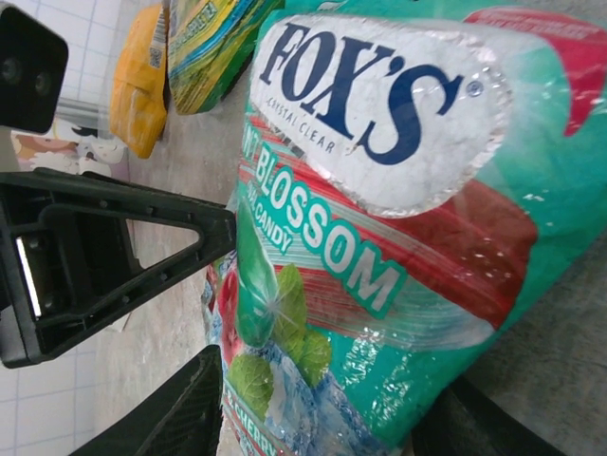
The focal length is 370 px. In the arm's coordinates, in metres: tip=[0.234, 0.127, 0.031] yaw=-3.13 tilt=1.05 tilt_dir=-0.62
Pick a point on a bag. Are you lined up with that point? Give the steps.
Bag: at (422, 176)
Spot straight below the gripper: (315, 364)
Error right in the picture: about 0.038 m
Error up in the picture: about 0.041 m
Picture right, in the arm's axes = (cos(yaw), sin(yaw)) = (cos(-3.13), sin(-3.13)) = (-1.000, -0.012)
Picture up, in the arm's axes = (-sin(yaw), cos(yaw)) = (0.012, -1.000)
Move = error right * picture right + error up * picture up = 0.038 * (-1.000, -0.012) + 0.041 * (0.012, -1.000) = (-0.038, -0.041) m
Goal = tip + move = (0.234, 0.127) + (-0.038, -0.041) = (0.196, 0.086) m
Distance to move = sqrt((-0.038)^2 + (-0.041)^2) = 0.056 m
Lined up (within 0.02 m)? 0.056 >= 0.02, so no
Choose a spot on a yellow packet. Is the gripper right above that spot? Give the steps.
Yellow packet: at (137, 113)
Spot straight below the gripper: (315, 364)
Error right in the picture: about -0.260 m
Error up in the picture: about 0.155 m
Picture right, in the arm's axes = (cos(yaw), sin(yaw)) = (cos(-3.13), sin(-3.13)) = (-1.000, -0.012)
Picture up, in the arm's axes = (-sin(yaw), cos(yaw)) = (0.012, -1.000)
Move = error right * picture right + error up * picture up = -0.260 * (-1.000, -0.012) + 0.155 * (0.012, -1.000) = (0.262, -0.152) m
Goal = tip + move = (0.234, 0.127) + (0.262, -0.152) = (0.496, -0.025) m
Distance to move = sqrt(0.262^2 + (-0.152)^2) = 0.303 m
Lined up (within 0.02 m)? 0.303 >= 0.02, so no
